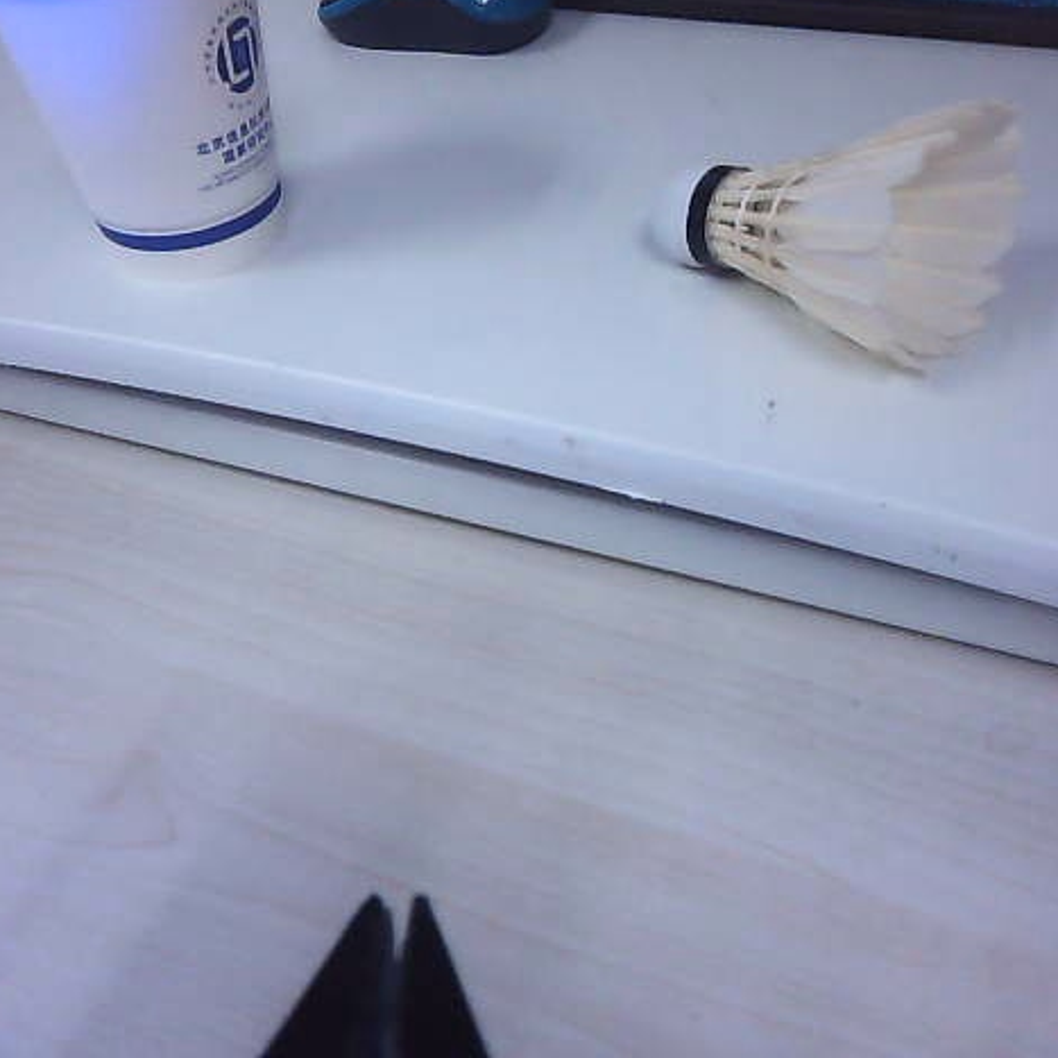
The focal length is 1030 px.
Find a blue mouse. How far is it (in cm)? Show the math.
Position in the image: (379, 10)
Edges: (320, 12), (549, 12)
Size in the image = 549 - 320 = 229 px
True size ≈ 9.4 cm
Depth = focal length · true size / size in the image = 1030 · 9.4 / 229 = 42.3 cm
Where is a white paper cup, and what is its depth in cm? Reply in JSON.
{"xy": [141, 71], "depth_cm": 25.4}
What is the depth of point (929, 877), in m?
0.226
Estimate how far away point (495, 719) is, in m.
0.262
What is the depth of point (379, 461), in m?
0.281
